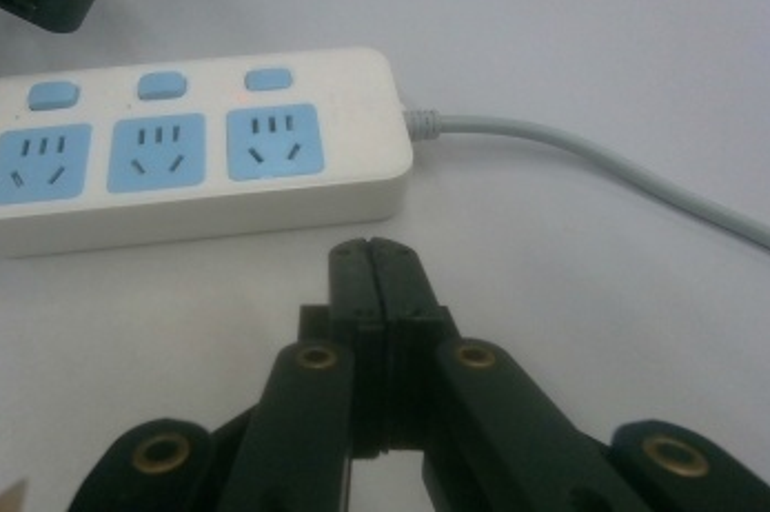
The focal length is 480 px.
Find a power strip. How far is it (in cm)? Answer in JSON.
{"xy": [120, 156], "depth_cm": 17.4}
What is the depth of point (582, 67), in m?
0.241
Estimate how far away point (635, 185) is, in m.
0.204
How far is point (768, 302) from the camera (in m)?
0.181
